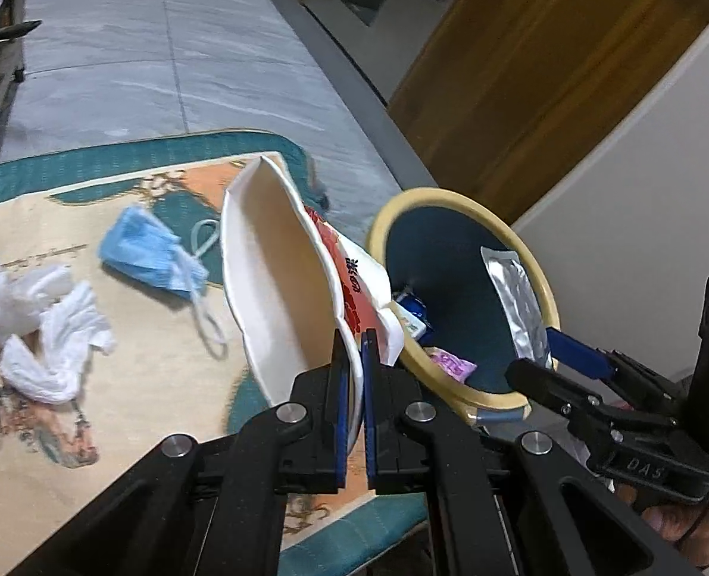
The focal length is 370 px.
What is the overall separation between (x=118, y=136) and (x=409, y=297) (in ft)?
1.993

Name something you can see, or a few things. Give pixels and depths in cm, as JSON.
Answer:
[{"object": "blue mask", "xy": [149, 253], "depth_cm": 23.7}, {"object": "paper bowl", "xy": [280, 292], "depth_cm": 12.7}]

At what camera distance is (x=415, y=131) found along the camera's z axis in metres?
0.723

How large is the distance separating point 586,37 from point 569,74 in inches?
2.87

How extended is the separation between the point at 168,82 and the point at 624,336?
0.986m

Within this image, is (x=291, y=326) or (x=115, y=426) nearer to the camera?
(x=291, y=326)

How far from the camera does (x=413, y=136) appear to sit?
730 millimetres

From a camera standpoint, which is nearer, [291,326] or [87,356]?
[291,326]

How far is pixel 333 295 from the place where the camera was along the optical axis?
0.353 feet

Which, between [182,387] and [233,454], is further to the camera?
[182,387]

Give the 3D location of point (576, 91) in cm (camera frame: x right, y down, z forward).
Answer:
(34.5, -29.2, 42.6)

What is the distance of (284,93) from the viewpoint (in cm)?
81.4

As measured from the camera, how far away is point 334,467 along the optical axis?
6.8cm

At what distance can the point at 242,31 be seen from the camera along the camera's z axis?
2.938ft

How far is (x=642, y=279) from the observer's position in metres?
0.340

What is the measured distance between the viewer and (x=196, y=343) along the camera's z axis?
0.247 metres

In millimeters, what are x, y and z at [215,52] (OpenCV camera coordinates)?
(-379, -628, 788)

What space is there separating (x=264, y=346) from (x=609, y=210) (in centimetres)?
42.7
